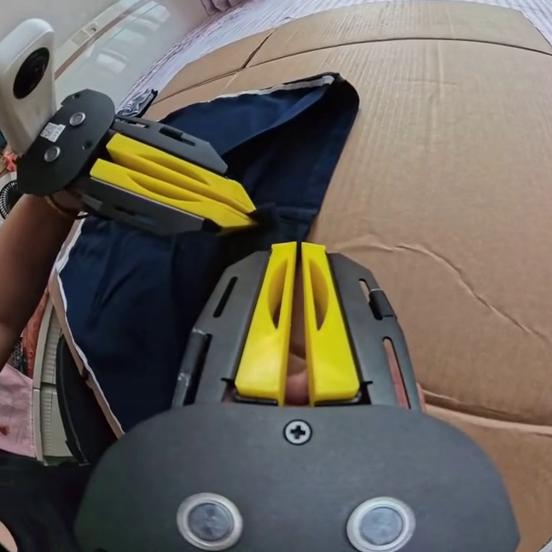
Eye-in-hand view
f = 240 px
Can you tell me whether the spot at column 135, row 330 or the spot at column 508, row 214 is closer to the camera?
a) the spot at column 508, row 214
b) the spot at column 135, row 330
a
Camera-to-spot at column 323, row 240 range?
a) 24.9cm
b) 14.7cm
a
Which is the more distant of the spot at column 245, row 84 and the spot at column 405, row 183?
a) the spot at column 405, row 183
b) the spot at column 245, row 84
b
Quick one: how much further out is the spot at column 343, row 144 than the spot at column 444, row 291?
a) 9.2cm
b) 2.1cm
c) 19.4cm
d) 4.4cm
a
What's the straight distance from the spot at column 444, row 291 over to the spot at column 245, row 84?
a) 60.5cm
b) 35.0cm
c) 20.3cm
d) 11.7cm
a
